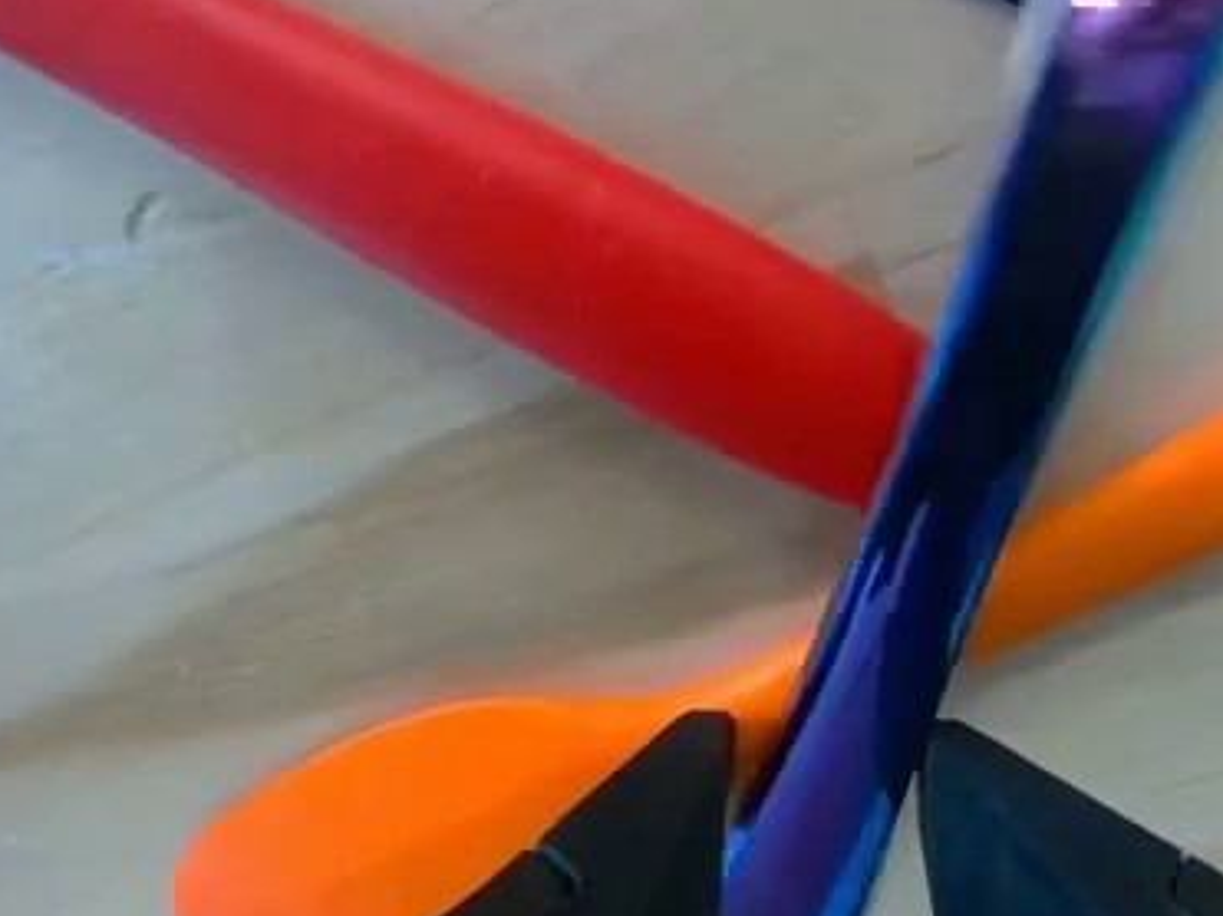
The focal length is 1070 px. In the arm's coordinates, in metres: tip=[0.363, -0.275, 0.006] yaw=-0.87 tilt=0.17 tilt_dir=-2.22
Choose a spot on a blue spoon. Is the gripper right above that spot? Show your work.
Blue spoon: pixel (1092, 166)
Going straight down, the gripper lands at: (808, 768)
Offset right in the picture ≈ 0.015 m
Offset up in the picture ≈ 0.059 m
Picture right, in the arm's axes = (cos(yaw), sin(yaw)) = (cos(-0.87), sin(-0.87)) = (0.645, -0.764)
Picture up, in the arm's axes = (-sin(yaw), cos(yaw)) = (0.764, 0.645)
Move = offset right × picture right + offset up × picture up = 0.015 × (0.645, -0.764) + 0.059 × (0.764, 0.645) = (0.055, 0.027) m
Goal = tip + move = (0.363, -0.275) + (0.055, 0.027) = (0.418, -0.248) m
Distance to move = √(0.055² + 0.027²) = 0.061 m
Lined up (within 0.02 m)? 0.061 ≥ 0.02, so no
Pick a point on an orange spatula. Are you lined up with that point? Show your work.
Orange spatula: pixel (360, 841)
Going straight down, the gripper lands at: (808, 768)
Offset right in the picture ≈ -0.046 m
Offset up in the picture ≈ -0.006 m
Picture right, in the arm's axes = (cos(yaw), sin(yaw)) = (cos(-0.87), sin(-0.87)) = (0.645, -0.764)
Picture up, in the arm's axes = (-sin(yaw), cos(yaw)) = (0.764, 0.645)
Move = offset right × picture right + offset up × picture up = -0.046 × (0.645, -0.764) + (-0.006) × (0.764, 0.645) = (-0.034, 0.031) m
Goal = tip + move = (0.363, -0.275) + (-0.034, 0.031) = (0.329, -0.244) m
Distance to move = √((-0.034)² + 0.031²) = 0.046 m
Lined up (within 0.02 m)? 0.046 ≥ 0.02, so no
